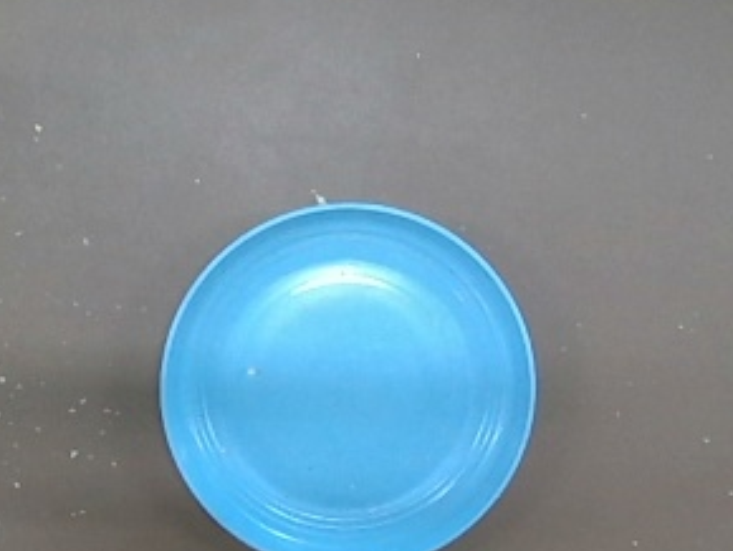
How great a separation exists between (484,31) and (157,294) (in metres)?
0.23

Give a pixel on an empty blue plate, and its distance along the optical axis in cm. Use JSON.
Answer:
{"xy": [347, 385], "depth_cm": 53.3}

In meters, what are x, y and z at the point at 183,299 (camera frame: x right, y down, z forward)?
(-0.100, 0.013, 0.528)

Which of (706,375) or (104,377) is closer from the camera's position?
(104,377)

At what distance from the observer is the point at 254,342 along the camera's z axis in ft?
1.72

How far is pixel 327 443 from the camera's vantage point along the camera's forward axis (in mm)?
533

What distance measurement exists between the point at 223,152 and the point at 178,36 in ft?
0.21

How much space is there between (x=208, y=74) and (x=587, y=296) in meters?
0.24

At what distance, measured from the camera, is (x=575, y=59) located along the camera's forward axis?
0.54m

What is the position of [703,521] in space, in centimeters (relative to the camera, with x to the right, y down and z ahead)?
(19.2, 14.1, 56.4)

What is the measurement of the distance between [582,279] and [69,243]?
280mm

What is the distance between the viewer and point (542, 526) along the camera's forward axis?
1.818 feet

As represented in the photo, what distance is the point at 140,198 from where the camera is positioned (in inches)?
20.57

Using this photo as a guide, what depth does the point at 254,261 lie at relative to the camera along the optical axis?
516mm

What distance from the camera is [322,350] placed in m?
0.53

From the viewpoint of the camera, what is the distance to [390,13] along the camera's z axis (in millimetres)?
532

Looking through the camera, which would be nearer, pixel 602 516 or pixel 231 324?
pixel 231 324

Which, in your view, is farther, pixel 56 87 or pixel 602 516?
pixel 602 516
